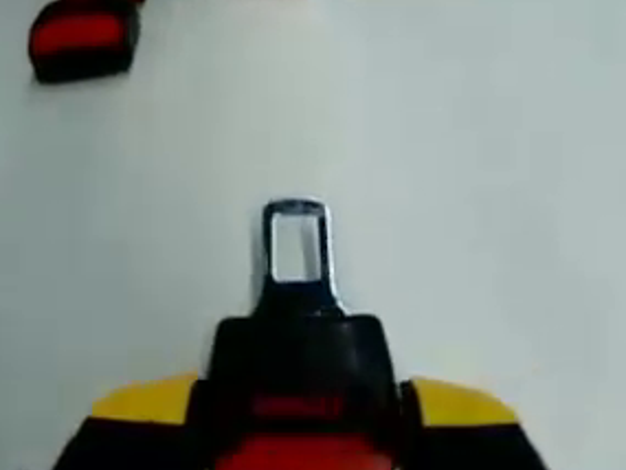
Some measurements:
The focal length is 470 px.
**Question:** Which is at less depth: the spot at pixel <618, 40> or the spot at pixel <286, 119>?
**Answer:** The spot at pixel <286, 119>.

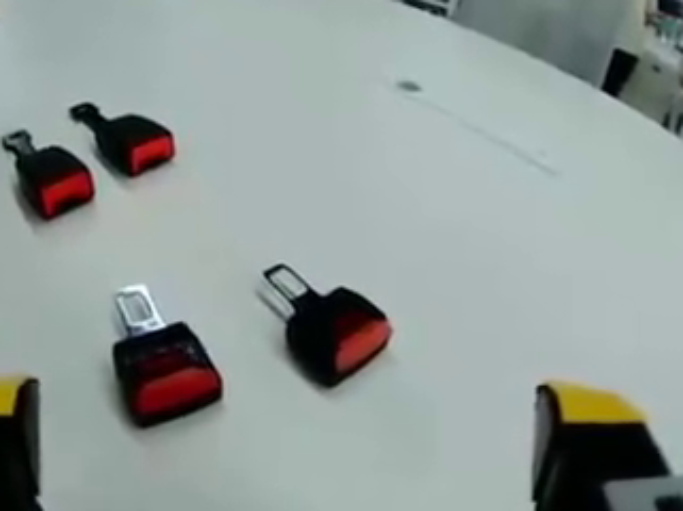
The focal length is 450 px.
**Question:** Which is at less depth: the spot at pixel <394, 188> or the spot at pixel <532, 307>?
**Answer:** The spot at pixel <532, 307>.

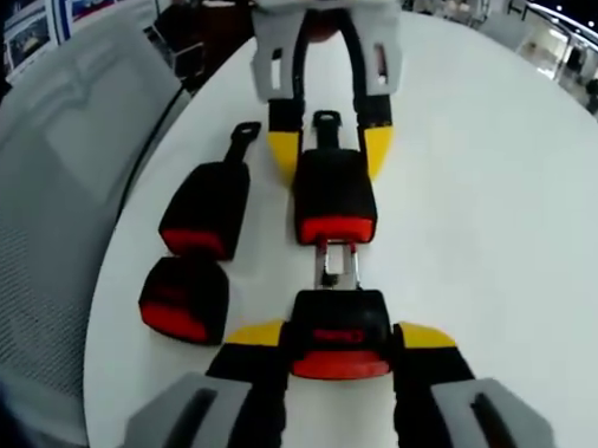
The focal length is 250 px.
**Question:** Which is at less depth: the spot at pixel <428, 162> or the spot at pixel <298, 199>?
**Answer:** The spot at pixel <298, 199>.

